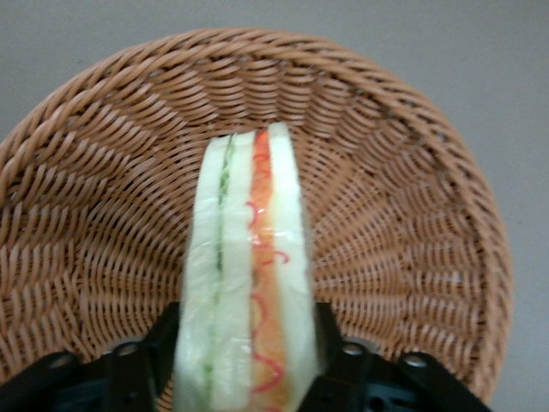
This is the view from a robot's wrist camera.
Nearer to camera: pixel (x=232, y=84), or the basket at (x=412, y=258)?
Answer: Pixel (x=232, y=84).
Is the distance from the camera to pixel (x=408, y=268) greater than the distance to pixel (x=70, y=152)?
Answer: yes
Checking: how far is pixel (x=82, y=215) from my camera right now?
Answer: About 20.2 centimeters.
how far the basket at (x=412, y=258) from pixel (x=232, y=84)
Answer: Around 15.5 centimeters, point to point.
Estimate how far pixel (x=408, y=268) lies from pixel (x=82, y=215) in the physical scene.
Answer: Around 21.0 centimeters.
